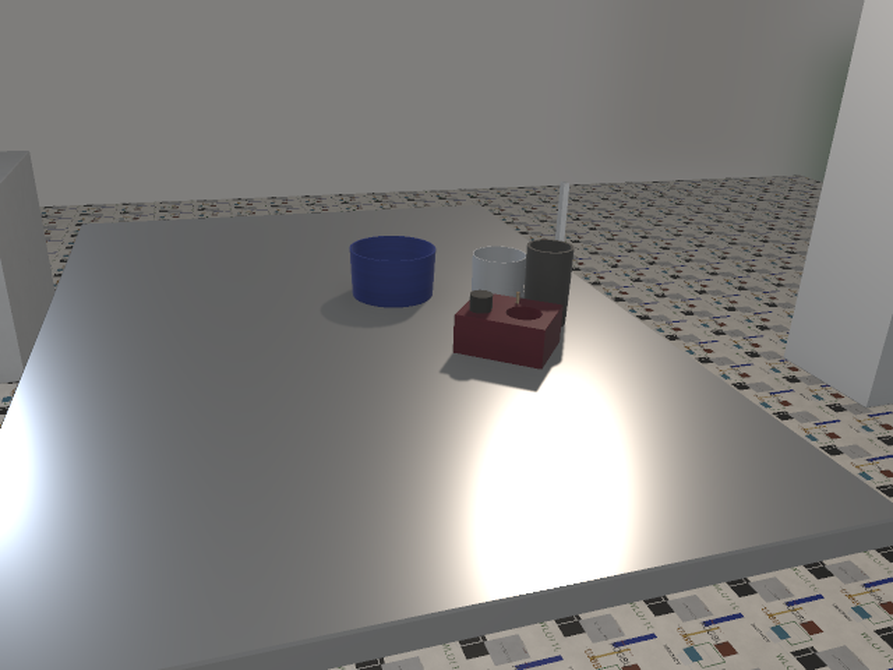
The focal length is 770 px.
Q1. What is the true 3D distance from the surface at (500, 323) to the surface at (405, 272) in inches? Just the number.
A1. 7.6

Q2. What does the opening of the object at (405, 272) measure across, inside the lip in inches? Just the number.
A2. 4.4

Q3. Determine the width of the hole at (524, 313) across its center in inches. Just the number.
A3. 1.7

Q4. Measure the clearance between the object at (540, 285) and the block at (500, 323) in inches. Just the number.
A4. 1.1

